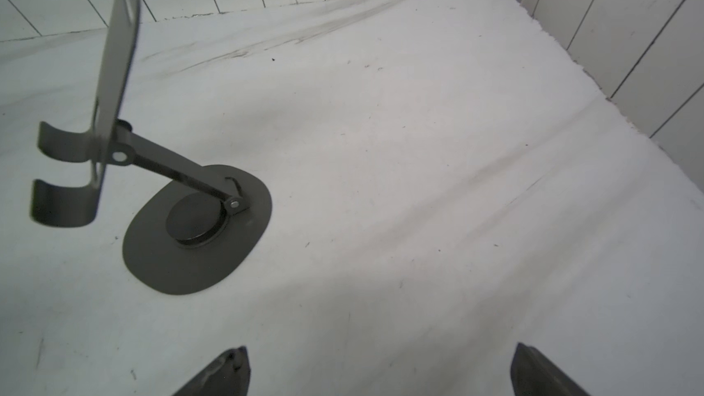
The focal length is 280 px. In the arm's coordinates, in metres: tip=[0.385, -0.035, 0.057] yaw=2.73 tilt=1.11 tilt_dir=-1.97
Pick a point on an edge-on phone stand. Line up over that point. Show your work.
Edge-on phone stand: at (197, 229)
Where the gripper would land: (379, 381)
Error right in the picture ≈ -0.110 m
Error up in the picture ≈ 0.072 m
Picture right, in the arm's axes = (cos(yaw), sin(yaw)) = (cos(2.73), sin(2.73)) = (-0.916, 0.400)
Picture up, in the arm's axes = (-sin(yaw), cos(yaw)) = (-0.400, -0.916)
Move = error right × picture right + error up × picture up = -0.110 × (-0.916, 0.400) + 0.072 × (-0.400, -0.916) = (0.072, -0.110) m
Target = tip + move = (0.385, -0.035) + (0.072, -0.110) = (0.457, -0.145) m
Distance to move = √(0.072² + (-0.110)²) = 0.131 m
Lined up before moving (within 0.02 m)? 0.131 ≥ 0.02, so no
